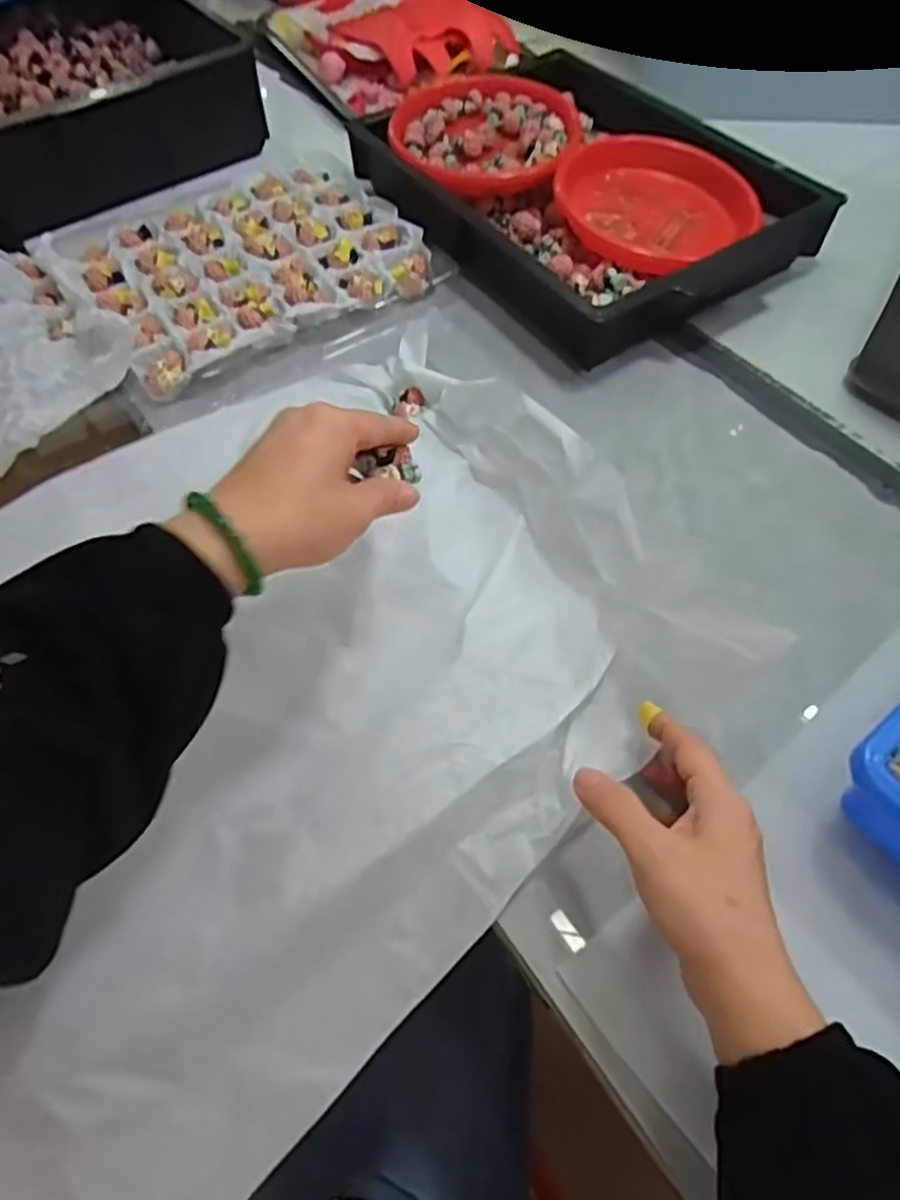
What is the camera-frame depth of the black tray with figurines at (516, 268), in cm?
64.6
